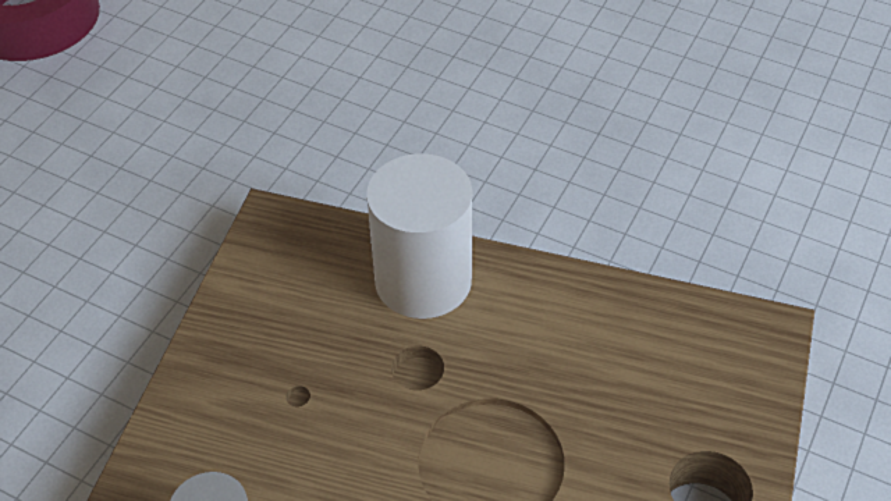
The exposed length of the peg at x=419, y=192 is 4.1 cm.
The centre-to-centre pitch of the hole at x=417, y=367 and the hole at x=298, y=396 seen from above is 3.6 cm.
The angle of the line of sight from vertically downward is 39°.
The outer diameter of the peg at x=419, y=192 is 3.0 cm.
